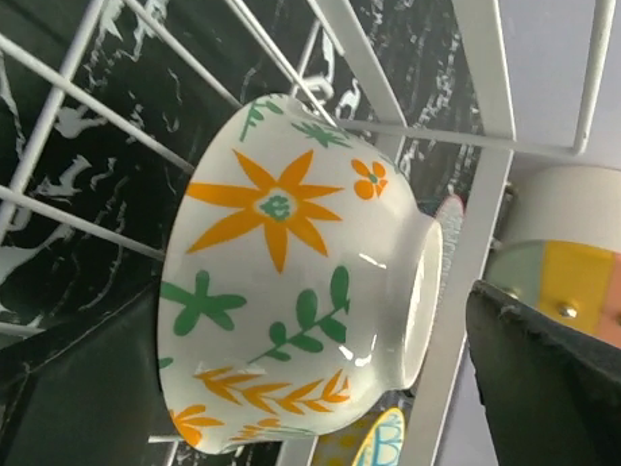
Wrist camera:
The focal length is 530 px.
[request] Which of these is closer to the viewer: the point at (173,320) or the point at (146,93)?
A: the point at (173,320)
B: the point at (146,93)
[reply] A
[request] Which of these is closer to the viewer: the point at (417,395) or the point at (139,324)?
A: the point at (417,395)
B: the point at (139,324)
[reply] B
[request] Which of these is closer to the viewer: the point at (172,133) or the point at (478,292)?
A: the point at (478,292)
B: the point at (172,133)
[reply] A
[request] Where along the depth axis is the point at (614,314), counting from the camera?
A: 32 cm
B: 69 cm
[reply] B
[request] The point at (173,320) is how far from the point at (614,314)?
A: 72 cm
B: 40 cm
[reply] A
